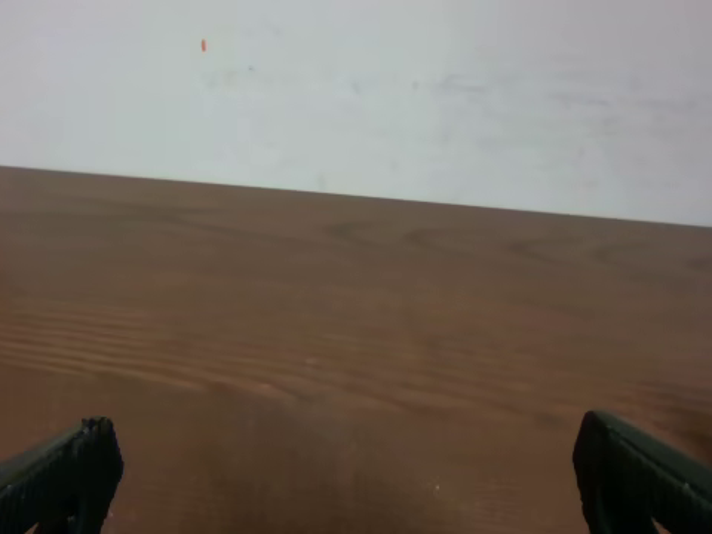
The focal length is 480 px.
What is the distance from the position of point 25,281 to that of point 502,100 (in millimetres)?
515

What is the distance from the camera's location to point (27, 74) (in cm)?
56.0

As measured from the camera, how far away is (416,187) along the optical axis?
604mm

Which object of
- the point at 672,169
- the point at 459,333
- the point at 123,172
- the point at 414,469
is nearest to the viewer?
the point at 414,469

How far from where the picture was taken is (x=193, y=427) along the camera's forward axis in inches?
11.54

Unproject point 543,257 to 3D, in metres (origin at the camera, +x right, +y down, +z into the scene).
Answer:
(0.197, -0.010, 0.515)

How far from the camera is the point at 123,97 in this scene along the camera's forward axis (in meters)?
0.567

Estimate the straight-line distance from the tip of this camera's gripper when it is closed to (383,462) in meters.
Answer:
0.208

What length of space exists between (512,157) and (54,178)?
0.575 m

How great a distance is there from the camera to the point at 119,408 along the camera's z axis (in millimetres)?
300

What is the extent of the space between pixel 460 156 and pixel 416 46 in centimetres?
13.5

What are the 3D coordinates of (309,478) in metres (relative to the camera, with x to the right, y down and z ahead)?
(-0.027, 0.120, 0.271)

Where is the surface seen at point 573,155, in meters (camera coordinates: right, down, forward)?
(0.254, -0.131, 0.574)

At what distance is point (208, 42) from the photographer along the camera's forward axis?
53.1 centimetres

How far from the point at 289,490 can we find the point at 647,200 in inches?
21.80

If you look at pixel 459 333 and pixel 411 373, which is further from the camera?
pixel 459 333

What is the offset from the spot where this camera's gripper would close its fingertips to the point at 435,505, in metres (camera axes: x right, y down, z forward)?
(0.048, 0.096, 0.169)

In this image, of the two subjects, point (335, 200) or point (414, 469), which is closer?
point (414, 469)

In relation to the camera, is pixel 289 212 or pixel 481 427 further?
pixel 289 212

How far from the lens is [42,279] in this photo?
16.34 inches

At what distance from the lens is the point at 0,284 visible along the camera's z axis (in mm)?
404

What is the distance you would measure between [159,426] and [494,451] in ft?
0.680

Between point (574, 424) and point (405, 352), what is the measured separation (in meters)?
0.124

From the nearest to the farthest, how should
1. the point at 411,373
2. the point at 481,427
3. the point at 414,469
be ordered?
the point at 414,469 < the point at 481,427 < the point at 411,373

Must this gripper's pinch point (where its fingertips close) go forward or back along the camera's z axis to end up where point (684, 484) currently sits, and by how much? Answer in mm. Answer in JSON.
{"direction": "back", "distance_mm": 27}

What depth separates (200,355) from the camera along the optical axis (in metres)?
0.349

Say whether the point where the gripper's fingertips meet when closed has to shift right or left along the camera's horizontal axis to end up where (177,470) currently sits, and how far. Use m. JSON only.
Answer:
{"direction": "left", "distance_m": 0.096}
